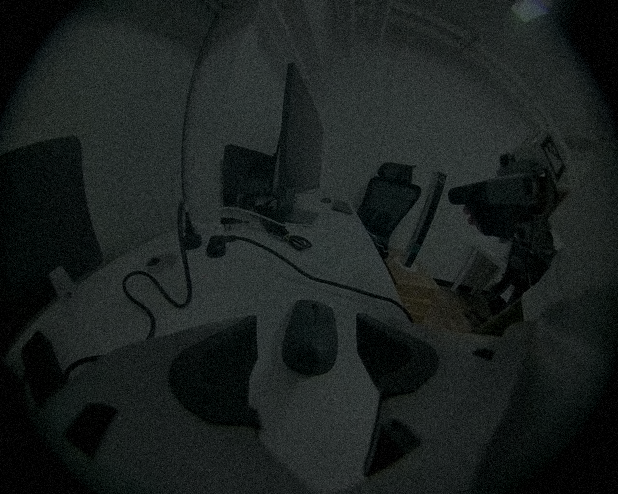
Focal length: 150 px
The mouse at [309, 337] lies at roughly 5.2 inches from the camera.
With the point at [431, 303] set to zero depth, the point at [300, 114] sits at -26.0 inches.
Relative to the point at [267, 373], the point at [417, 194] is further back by 27.9 inches.
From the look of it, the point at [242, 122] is 19.0 inches from the camera.
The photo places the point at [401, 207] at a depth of 36.2 inches.
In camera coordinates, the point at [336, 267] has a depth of 12.9 inches.
